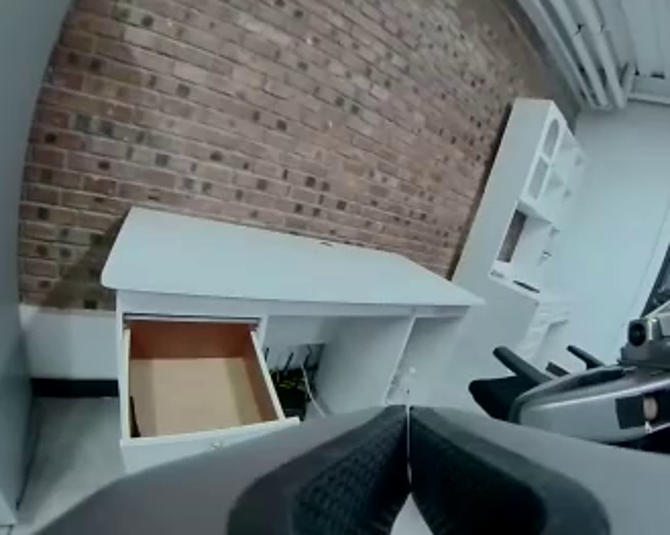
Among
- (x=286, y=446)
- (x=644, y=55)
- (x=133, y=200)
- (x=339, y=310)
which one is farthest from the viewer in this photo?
(x=644, y=55)

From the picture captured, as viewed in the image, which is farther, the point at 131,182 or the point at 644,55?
the point at 644,55

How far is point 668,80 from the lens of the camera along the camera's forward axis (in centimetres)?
142.8

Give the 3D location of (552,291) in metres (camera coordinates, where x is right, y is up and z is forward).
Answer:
(1.509, -0.187, 1.799)

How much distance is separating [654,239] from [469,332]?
6.063 feet

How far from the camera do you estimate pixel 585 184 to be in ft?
6.902

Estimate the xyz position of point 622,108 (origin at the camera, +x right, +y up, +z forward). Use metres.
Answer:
(2.589, 1.511, 1.857)

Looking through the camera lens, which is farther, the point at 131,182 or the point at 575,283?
the point at 575,283

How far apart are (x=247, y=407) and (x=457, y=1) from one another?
1.985 meters

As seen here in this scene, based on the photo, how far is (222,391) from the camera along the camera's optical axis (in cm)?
71.7

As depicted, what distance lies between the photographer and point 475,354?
1727 millimetres

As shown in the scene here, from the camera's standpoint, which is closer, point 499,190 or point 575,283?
point 499,190

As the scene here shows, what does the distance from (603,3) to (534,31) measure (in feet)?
1.883

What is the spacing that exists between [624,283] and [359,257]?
2282 millimetres

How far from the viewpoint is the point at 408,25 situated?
3.851ft

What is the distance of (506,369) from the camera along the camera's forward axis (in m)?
1.543

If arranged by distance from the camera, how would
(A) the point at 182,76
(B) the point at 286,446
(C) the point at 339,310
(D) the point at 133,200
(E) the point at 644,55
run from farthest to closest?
(E) the point at 644,55 → (D) the point at 133,200 → (A) the point at 182,76 → (C) the point at 339,310 → (B) the point at 286,446

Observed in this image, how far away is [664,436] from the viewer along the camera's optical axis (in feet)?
0.356

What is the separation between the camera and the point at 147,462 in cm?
45.1

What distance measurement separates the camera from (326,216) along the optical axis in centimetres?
138.4

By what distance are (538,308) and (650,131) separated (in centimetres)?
220.3

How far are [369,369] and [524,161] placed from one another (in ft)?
4.880

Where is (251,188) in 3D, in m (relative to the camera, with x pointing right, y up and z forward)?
(-0.327, 0.302, 1.180)
